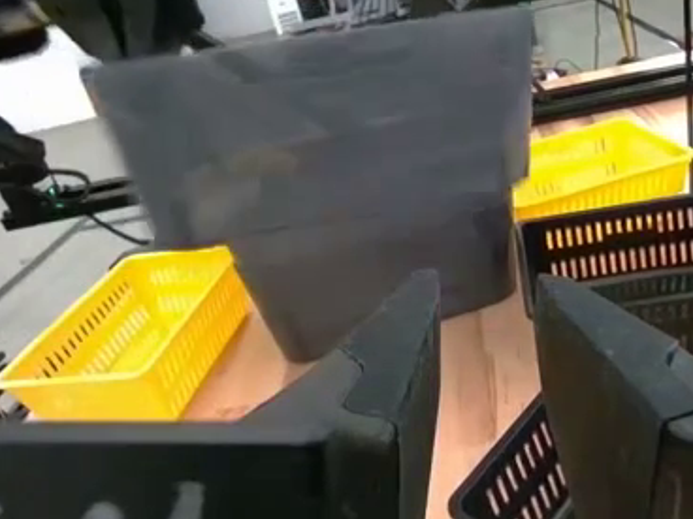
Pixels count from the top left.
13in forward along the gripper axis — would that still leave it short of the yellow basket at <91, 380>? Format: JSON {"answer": false}
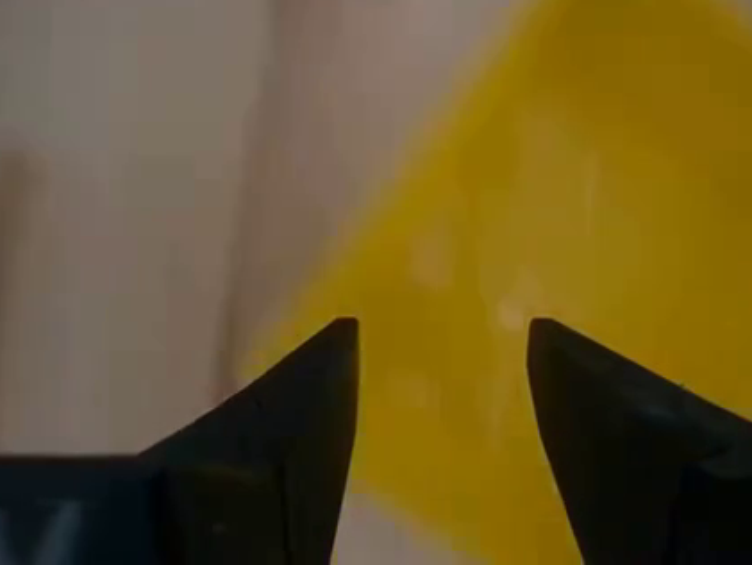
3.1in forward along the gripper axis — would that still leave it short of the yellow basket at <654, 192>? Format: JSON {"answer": true}
